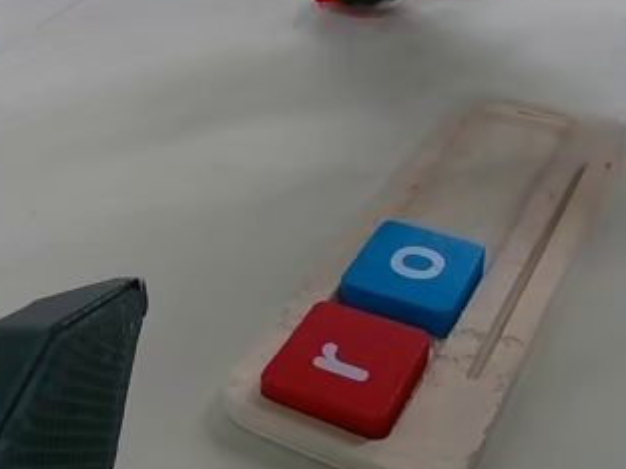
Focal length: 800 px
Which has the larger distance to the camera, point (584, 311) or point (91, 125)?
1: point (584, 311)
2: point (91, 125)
2

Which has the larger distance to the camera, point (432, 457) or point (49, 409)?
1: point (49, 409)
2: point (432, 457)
2

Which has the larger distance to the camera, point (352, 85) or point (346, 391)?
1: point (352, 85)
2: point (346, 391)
1

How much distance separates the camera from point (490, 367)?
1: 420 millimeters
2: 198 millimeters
2

